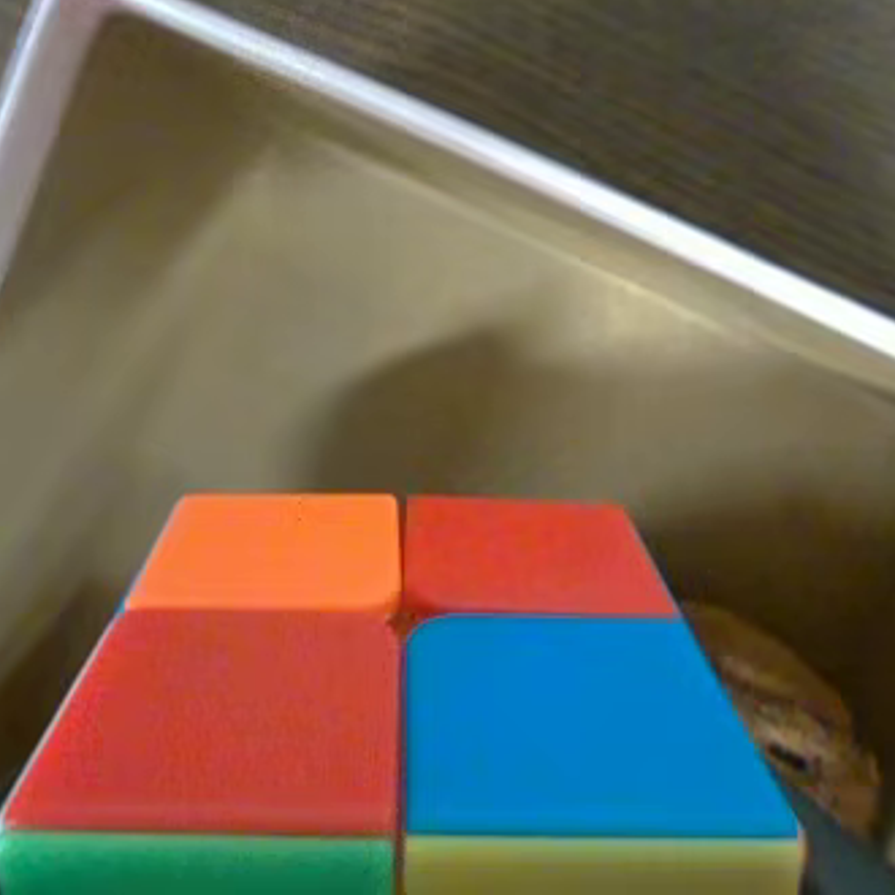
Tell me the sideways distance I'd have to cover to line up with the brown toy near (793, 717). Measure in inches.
right 2.8in
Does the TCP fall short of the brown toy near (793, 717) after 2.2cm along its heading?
yes
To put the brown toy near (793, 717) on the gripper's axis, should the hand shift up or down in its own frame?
down
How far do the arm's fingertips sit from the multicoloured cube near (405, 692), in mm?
29mm
